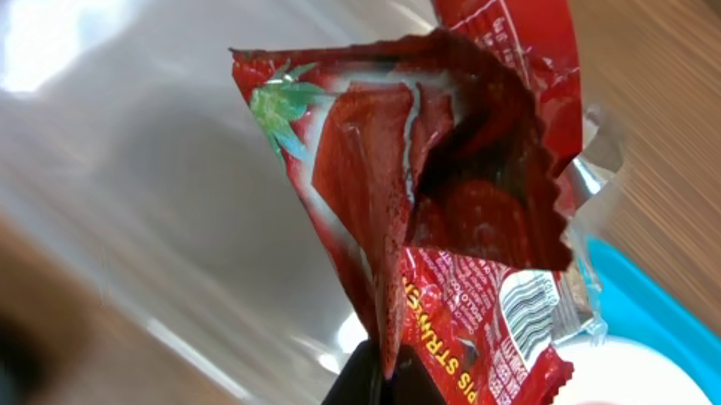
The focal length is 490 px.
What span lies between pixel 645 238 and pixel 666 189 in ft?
0.133

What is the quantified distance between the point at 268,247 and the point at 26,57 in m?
0.178

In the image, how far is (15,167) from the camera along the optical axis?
280mm

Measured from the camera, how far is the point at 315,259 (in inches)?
11.64

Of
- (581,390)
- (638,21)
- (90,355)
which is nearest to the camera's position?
(90,355)

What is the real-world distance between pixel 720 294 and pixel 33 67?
1.545 feet

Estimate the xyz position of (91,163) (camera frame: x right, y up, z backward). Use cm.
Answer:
(-15.4, 2.3, -28.5)

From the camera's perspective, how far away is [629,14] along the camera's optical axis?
347 millimetres

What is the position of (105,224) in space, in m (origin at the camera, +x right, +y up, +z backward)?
(-0.145, -0.012, -0.283)

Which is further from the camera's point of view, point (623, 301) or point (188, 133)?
point (623, 301)

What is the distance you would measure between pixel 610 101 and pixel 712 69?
97mm

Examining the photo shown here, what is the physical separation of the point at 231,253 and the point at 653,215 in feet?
0.943

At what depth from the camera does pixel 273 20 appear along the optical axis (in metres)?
0.309

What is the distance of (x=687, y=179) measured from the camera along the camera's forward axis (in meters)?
0.338

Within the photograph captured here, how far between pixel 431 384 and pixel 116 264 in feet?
0.839

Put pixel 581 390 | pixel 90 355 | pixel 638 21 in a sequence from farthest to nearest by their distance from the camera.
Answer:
pixel 638 21 → pixel 581 390 → pixel 90 355

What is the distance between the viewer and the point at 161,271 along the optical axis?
11.19 inches

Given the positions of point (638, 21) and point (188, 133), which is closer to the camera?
point (188, 133)

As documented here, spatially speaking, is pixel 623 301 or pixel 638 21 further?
pixel 638 21

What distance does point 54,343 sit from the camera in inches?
10.79

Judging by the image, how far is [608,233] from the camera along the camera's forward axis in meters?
0.325

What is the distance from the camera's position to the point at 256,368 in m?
0.286

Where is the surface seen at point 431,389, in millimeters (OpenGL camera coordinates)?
(11, -28, -73)
